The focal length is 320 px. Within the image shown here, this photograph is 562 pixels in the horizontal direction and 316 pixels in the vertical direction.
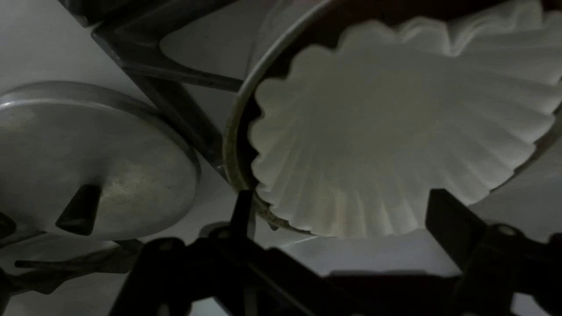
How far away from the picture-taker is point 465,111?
16.5 centimetres

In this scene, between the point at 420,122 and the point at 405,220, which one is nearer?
the point at 420,122

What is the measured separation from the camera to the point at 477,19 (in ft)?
0.364

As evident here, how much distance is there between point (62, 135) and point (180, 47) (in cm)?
9.5

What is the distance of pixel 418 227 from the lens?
196 millimetres

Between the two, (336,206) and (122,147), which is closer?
(336,206)

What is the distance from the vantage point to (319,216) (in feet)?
0.623

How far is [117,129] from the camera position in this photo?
0.675ft

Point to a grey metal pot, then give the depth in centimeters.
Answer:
(232, 149), 14.4 centimeters

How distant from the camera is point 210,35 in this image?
0.190 meters

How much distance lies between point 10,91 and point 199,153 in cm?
12.3

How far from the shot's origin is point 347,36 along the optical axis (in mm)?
106

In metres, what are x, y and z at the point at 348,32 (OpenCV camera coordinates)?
(0.022, -0.042, 0.106)

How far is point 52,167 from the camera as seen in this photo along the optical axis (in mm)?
220

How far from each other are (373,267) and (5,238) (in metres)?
0.416

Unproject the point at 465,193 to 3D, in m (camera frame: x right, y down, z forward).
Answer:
(0.104, 0.019, 0.183)

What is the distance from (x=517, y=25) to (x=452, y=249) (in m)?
0.090

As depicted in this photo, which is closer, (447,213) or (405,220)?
(447,213)
